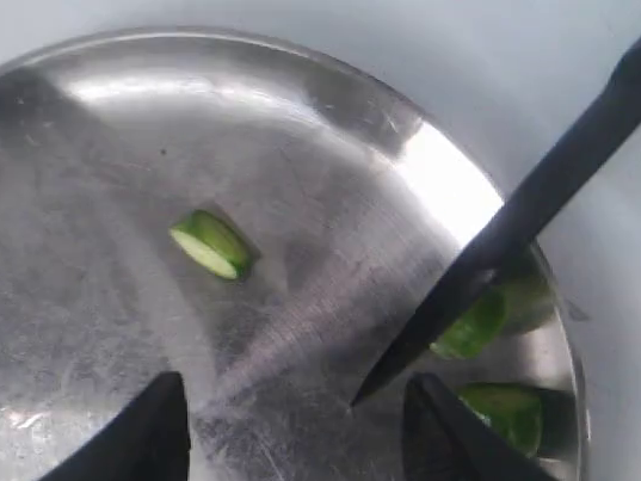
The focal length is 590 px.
To get the plate located at (56, 294) centred in the shot as soon as possible, should the camera turn right or left? Answer: Left.
Would cropping away the left half of the photo leave the part of the plate located at (56, 294) in it? Answer: No.
